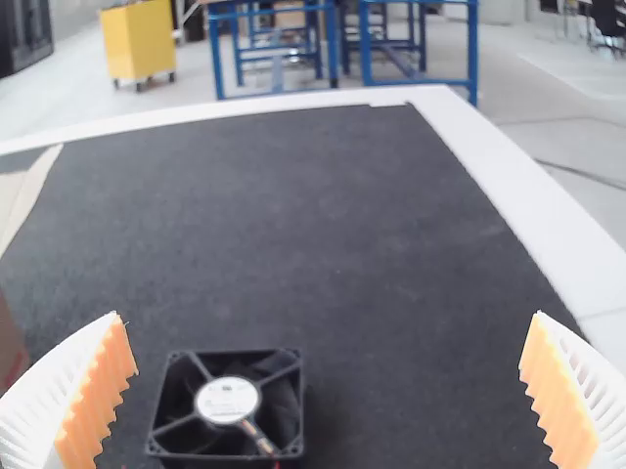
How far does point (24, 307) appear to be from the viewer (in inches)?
18.03

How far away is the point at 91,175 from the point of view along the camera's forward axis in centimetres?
75.6

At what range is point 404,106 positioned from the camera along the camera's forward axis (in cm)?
93.4

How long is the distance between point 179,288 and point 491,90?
328.9 cm

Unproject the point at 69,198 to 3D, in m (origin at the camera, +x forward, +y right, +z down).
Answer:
(0.685, -0.354, -0.067)

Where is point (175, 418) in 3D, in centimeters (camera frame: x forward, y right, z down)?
(31.7, -9.2, 11.0)

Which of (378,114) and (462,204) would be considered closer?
(462,204)

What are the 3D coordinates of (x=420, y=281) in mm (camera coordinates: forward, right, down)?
(460, 86, 31)

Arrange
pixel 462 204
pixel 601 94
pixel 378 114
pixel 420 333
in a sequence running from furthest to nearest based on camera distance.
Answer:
pixel 601 94 → pixel 378 114 → pixel 462 204 → pixel 420 333

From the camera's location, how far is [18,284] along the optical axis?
495 millimetres

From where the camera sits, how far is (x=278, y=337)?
0.409 meters

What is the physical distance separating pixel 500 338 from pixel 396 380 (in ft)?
0.301

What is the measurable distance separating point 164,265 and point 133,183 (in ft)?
0.812

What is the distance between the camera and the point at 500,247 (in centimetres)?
49.8

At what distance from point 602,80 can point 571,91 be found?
681mm

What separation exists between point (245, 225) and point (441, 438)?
338mm

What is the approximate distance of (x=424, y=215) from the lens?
0.566m

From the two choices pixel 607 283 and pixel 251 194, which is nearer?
pixel 607 283

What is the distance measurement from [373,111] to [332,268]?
0.498 m

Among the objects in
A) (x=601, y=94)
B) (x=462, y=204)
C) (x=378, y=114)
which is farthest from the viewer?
(x=601, y=94)

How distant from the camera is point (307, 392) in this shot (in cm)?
35.6

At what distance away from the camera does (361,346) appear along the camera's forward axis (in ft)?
1.294

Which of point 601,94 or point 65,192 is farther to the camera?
point 601,94
